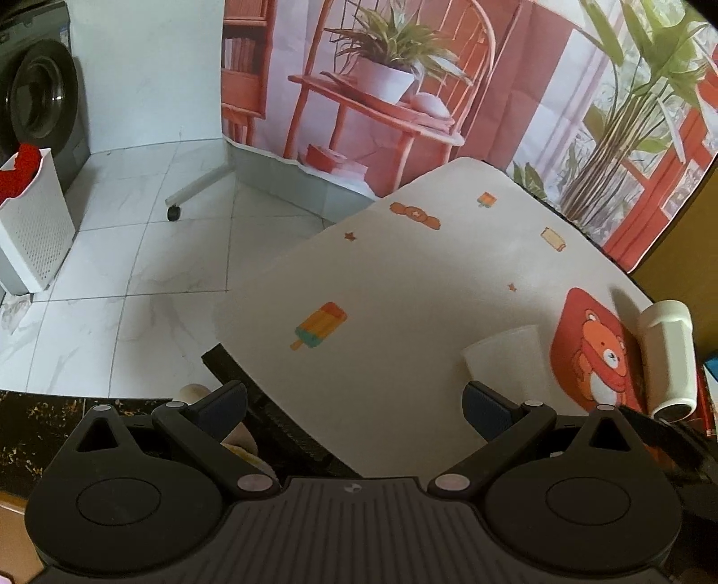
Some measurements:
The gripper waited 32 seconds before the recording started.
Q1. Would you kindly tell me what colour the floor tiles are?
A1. The floor tiles are white with faint grey veining.

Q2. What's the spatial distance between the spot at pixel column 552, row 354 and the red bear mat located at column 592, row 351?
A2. Approximately 73 millimetres

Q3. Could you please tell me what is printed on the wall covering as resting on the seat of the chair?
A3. A potted plant is shown resting on the seat of the chair.

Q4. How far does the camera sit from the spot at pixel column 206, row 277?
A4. Approximately 846 millimetres

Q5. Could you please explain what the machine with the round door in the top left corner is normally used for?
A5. It is normally used for doing laundry.

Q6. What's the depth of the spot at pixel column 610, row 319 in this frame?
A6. Approximately 347 millimetres

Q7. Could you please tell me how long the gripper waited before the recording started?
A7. 32 seconds

